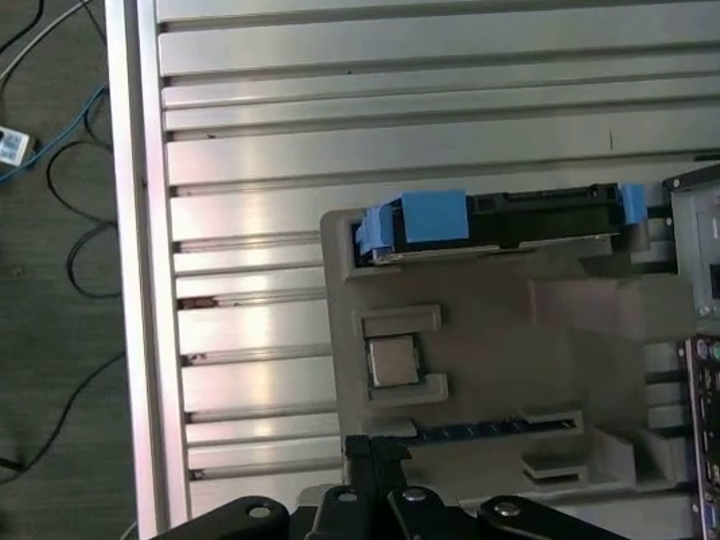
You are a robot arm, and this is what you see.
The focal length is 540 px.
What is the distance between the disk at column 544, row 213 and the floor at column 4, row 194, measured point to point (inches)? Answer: ~51 inches.
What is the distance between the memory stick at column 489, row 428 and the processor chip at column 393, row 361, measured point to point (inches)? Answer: ~3 inches.
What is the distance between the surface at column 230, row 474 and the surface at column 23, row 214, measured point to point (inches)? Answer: ~42 inches.
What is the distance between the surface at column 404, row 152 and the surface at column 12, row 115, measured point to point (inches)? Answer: ~46 inches.
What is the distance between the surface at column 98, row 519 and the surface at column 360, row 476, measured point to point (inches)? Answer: ~51 inches.
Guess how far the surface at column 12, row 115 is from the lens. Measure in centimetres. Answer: ~118 centimetres.
